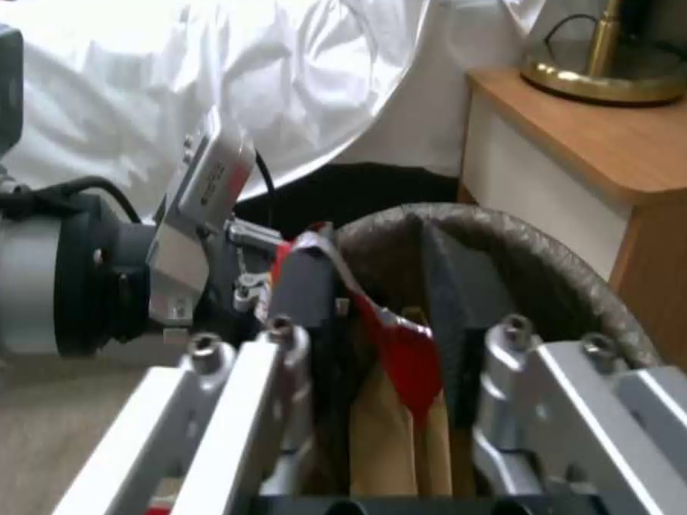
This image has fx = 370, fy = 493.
### So how far away from us is the spot at (305, 71) in this picture? [meters] A rough figure will do.
0.57

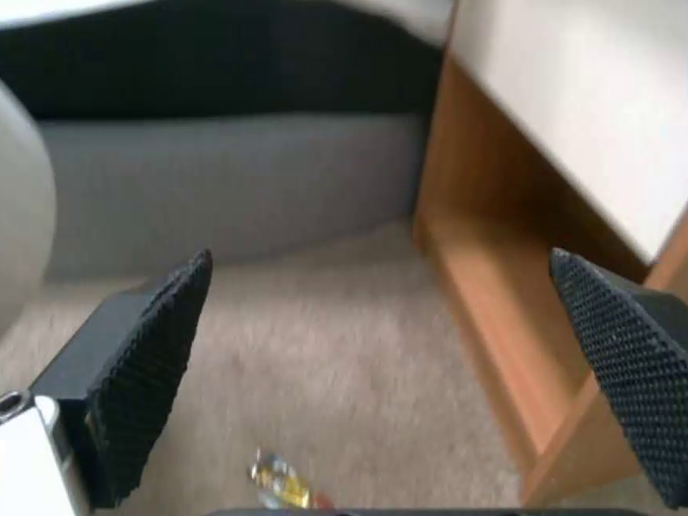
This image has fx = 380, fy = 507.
### So how far away from us is the spot at (329, 324) in this picture? [meters] A rough figure will do.
0.58

